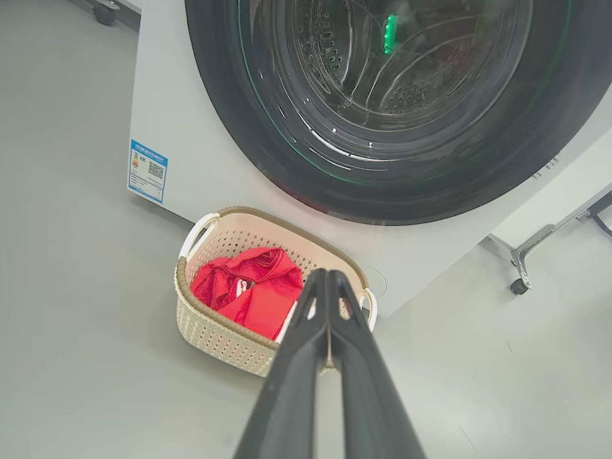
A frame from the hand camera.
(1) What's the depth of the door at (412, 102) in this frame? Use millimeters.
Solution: about 441 millimeters
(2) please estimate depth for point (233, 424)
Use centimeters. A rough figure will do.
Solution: about 43 centimeters
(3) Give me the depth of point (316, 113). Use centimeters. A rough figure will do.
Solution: about 46 centimeters
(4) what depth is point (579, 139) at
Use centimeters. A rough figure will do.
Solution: about 38 centimeters
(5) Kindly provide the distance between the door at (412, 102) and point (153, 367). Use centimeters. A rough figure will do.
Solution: about 51 centimeters
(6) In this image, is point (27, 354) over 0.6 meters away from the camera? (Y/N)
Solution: N
